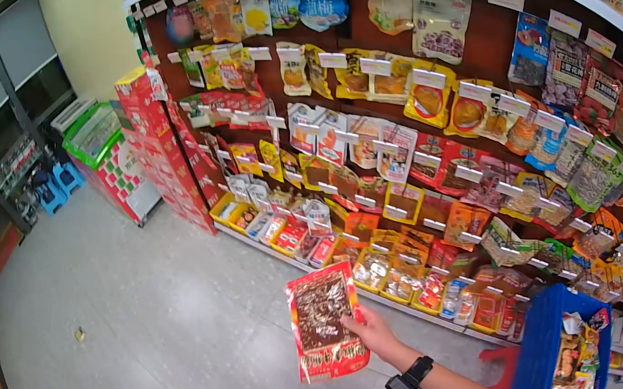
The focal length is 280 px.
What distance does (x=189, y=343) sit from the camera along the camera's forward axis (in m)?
1.532

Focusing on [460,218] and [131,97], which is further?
[131,97]

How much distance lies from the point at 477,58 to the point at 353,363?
2.817ft

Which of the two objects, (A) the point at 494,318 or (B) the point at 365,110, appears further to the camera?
(A) the point at 494,318

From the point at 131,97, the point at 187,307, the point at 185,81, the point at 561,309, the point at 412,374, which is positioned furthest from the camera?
the point at 187,307

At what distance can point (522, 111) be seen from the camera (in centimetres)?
52.3

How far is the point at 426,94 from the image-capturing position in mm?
797

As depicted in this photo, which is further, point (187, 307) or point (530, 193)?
point (187, 307)

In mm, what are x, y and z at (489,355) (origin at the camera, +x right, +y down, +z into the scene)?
(1074, 949, 1219)

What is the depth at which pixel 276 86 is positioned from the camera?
114.1 cm

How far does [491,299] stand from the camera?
1.263 metres

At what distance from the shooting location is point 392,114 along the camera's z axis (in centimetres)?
94.4

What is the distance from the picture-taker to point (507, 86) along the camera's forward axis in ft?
2.102

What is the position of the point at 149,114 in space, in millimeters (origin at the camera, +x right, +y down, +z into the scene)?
(-853, -440, 1261)

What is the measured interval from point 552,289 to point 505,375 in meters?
0.605

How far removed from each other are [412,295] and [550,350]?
0.839 m

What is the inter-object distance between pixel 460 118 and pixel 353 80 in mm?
388

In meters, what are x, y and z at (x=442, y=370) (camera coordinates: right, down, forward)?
(0.238, 0.315, 0.393)

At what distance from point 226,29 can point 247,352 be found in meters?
1.734

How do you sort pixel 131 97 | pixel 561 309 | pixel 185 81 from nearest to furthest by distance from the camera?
pixel 561 309
pixel 131 97
pixel 185 81

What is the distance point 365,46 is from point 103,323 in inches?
99.36

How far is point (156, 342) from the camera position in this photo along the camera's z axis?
154.3cm

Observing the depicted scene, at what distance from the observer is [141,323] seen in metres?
1.622
